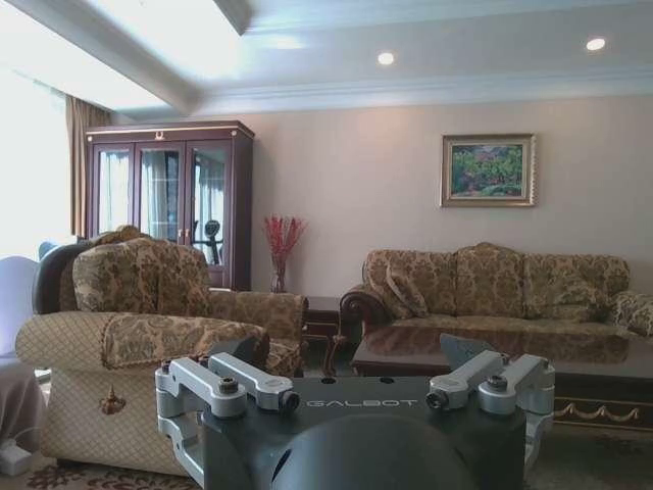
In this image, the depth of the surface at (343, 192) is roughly 3.8 m.
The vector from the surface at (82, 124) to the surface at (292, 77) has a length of 2.1 m.
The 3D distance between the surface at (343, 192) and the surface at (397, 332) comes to 1.9 m.
